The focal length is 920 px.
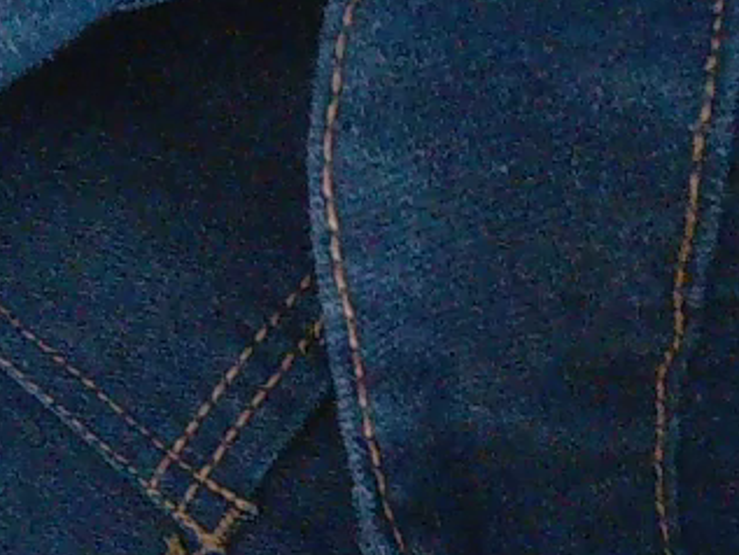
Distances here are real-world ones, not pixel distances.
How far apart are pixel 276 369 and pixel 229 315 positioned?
0.012 m

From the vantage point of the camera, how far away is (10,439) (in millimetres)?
158

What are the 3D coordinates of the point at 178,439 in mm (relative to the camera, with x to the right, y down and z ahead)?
(-32, 27, 152)

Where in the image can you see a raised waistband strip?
[530, 346]

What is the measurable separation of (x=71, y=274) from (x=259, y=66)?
4.8 centimetres

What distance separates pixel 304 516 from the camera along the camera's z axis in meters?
0.149

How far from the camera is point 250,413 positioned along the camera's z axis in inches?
5.92

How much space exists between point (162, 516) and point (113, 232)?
49mm

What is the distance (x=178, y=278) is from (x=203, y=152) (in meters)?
0.022

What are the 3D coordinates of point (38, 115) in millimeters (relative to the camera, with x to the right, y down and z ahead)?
(-58, -28, 164)

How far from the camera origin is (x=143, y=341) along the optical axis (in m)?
0.155

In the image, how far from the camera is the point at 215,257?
15.5cm

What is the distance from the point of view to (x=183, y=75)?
0.531 ft

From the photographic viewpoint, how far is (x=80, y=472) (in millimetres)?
155

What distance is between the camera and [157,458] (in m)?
0.152
